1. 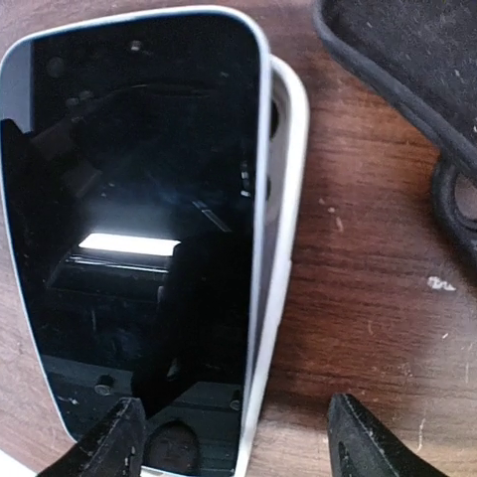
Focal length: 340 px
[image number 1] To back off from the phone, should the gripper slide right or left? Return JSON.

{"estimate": "right"}

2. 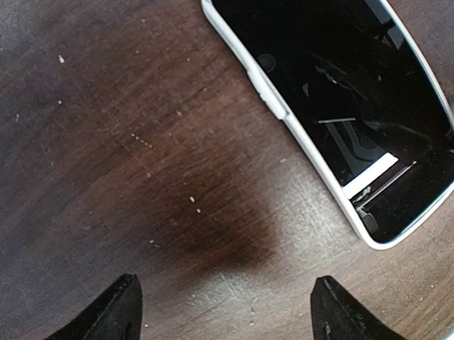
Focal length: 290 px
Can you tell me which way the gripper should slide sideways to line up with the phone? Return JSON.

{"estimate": "right"}

